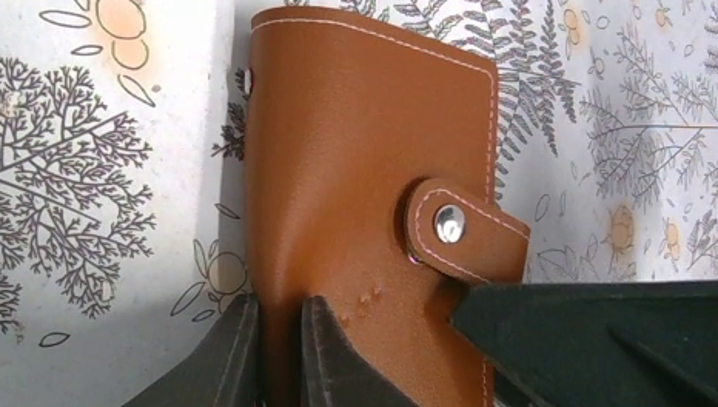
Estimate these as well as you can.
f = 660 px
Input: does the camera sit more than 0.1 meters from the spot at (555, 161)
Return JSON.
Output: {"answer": true}
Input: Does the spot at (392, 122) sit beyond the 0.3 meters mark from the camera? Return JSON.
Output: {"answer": false}
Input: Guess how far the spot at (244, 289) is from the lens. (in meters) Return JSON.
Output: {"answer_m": 0.151}
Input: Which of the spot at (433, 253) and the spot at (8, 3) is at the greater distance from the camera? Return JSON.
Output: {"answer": "spot at (433, 253)"}
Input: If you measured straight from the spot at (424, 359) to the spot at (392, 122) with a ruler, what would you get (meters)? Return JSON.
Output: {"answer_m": 0.059}
